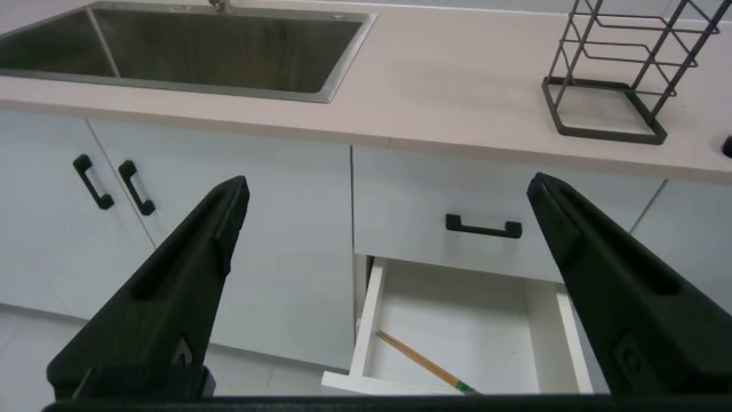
Checking: how far is the open white drawer located at (364, 326) from my camera right now?
Options: 2428 mm | 1495 mm | 921 mm | 567 mm
567 mm
Of the surface at (397, 23) and the surface at (349, 60), is the latter farther from the camera?
Options: Yes | No
No
How much distance separates the camera from the surface at (674, 49)?
Options: 704 mm | 475 mm
704 mm
Say the depth of the surface at (526, 276).
Options: 585 mm | 1213 mm | 282 mm
585 mm
What's the depth of the surface at (110, 380) in this frame?
Options: 65 mm | 123 mm
65 mm
Report the depth value at the surface at (350, 31).
Options: 793 mm | 502 mm | 318 mm
793 mm
What distance separates the surface at (350, 31) from the open white drawer located at (364, 326)?
Options: 145 mm | 600 mm | 295 mm
600 mm
